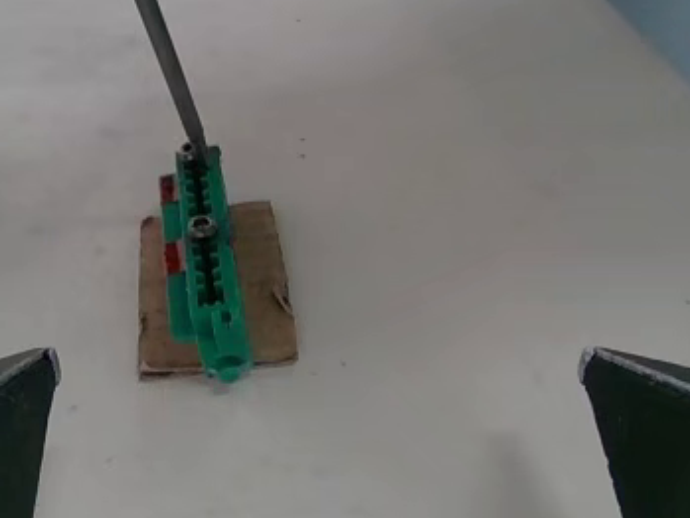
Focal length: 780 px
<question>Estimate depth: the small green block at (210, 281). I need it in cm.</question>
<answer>13.4 cm.</answer>
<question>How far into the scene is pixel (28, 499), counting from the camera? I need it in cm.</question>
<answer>8.7 cm.</answer>
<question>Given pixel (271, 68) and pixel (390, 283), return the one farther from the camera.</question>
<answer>Pixel (271, 68).</answer>
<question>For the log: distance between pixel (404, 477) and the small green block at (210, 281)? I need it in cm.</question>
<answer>4.6 cm.</answer>
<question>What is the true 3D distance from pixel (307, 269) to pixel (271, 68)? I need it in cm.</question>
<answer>7.1 cm.</answer>
